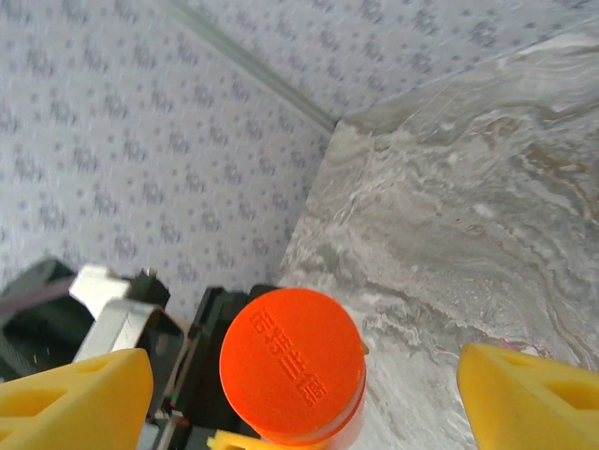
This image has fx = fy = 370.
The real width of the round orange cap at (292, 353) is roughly 4.8 centimetres.
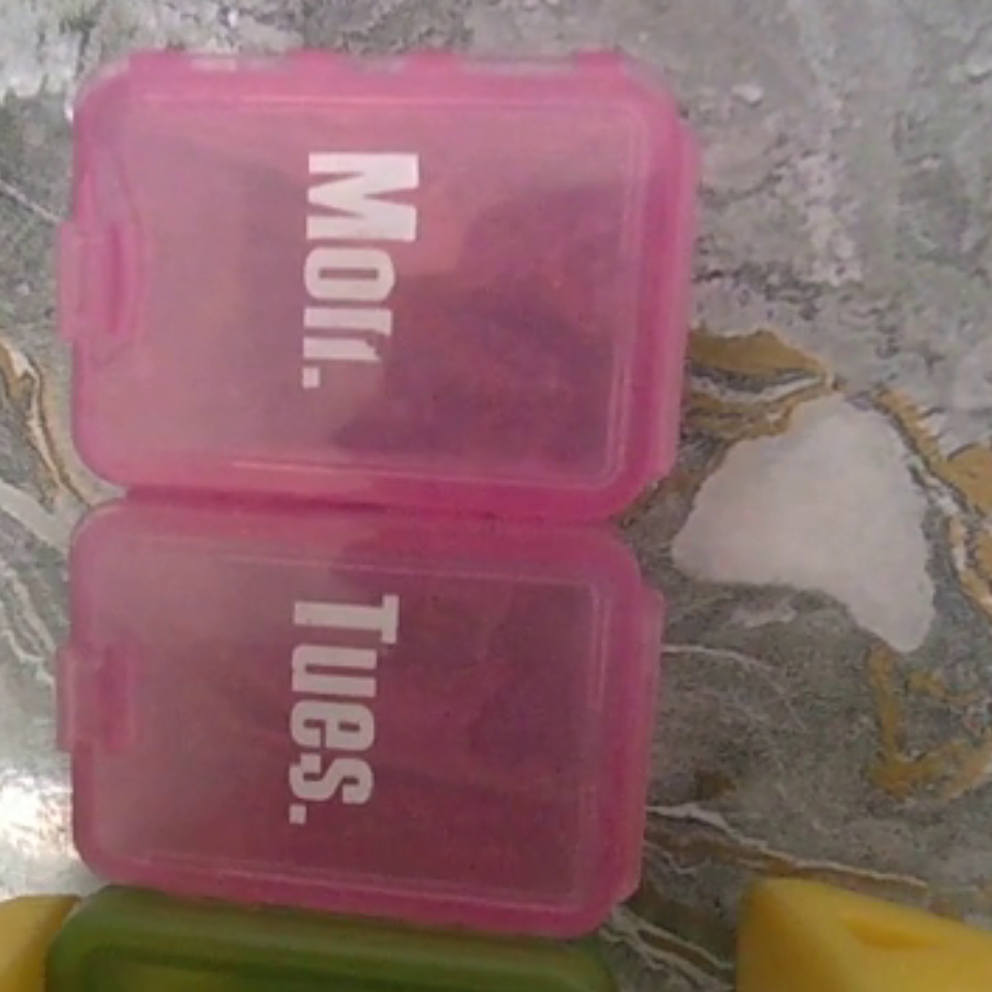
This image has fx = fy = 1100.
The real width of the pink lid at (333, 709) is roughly 2.8 centimetres.
